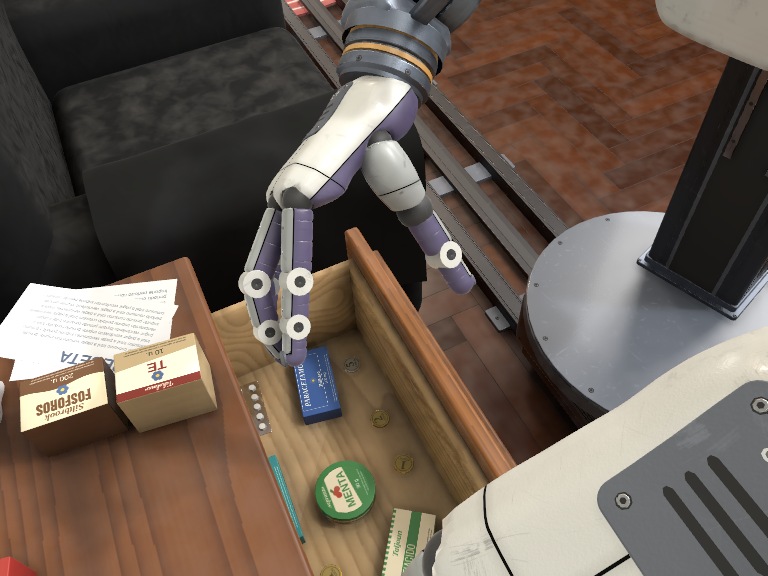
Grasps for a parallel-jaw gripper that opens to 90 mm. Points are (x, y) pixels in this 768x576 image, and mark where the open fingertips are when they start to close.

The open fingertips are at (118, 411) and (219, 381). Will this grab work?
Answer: Yes

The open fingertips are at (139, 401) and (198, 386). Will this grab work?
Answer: No

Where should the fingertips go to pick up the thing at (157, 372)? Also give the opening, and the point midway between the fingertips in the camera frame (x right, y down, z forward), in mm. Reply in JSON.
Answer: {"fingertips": [[117, 410], [219, 378]], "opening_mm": 90, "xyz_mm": [-188, 93, 569]}

